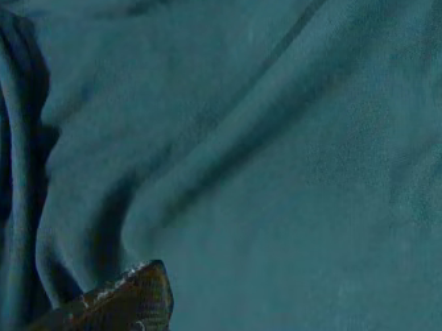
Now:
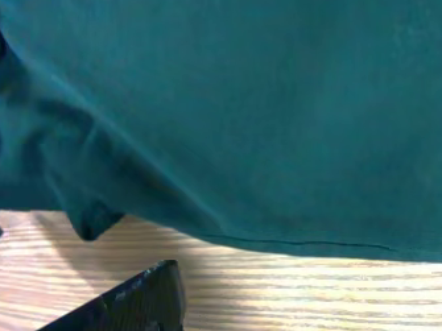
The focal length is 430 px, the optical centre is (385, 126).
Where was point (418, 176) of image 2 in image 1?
out of view
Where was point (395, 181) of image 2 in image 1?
out of view
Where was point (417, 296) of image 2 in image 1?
out of view
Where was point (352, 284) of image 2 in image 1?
out of view
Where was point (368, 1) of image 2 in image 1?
out of view
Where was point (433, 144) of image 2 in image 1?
out of view
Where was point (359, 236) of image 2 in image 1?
out of view
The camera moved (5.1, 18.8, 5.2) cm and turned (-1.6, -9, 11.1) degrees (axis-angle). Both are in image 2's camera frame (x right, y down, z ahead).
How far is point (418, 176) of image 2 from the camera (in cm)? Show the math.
In image 1: out of view, so can't triangulate
Depth by eye ≈ 22.7 cm
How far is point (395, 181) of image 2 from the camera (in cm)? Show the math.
In image 1: out of view, so can't triangulate
Depth by eye ≈ 23.3 cm
